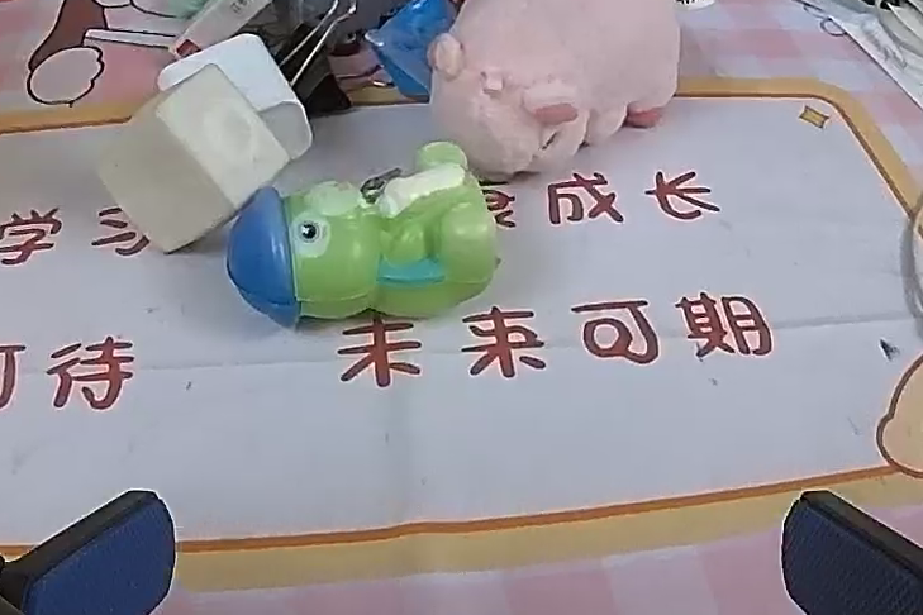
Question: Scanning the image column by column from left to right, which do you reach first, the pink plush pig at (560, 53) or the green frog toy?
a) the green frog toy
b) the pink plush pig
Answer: a) the green frog toy

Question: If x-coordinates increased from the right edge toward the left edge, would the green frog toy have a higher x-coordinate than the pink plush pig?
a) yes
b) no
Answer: a) yes

